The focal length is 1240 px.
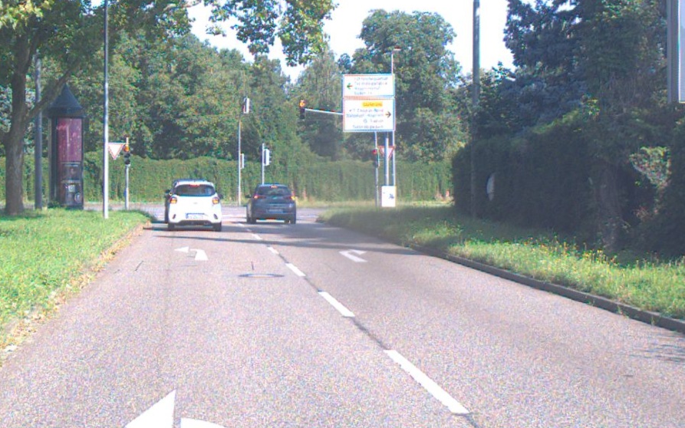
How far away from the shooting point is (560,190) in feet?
100

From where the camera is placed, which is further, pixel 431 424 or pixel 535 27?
pixel 535 27

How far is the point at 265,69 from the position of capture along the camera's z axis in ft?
145

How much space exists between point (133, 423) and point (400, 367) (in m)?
3.34

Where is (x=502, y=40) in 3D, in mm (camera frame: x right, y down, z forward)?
(4903, -5125, 38832)

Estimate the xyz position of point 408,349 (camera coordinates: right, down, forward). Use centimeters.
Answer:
(59, 117, 1144)

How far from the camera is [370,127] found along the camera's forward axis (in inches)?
2109

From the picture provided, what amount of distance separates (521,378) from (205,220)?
28360 millimetres

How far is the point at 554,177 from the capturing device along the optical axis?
30913 mm

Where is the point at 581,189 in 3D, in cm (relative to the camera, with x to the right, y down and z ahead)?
(530, -52, 2838)

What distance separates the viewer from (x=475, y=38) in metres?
43.2

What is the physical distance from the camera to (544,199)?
32631mm

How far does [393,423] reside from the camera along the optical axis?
7.80 m

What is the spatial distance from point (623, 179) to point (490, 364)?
592 inches

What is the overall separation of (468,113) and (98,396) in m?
36.7

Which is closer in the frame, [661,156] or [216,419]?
[216,419]

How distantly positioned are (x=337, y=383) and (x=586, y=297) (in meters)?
8.53

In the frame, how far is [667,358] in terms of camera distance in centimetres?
1110

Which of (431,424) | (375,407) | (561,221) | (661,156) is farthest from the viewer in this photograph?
(561,221)

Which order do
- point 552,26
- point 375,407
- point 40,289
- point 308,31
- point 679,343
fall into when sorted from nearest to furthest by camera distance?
1. point 375,407
2. point 679,343
3. point 40,289
4. point 552,26
5. point 308,31

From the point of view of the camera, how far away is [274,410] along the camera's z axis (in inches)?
320

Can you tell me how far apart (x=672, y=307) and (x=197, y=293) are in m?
5.97

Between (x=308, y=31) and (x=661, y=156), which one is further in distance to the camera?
(x=308, y=31)
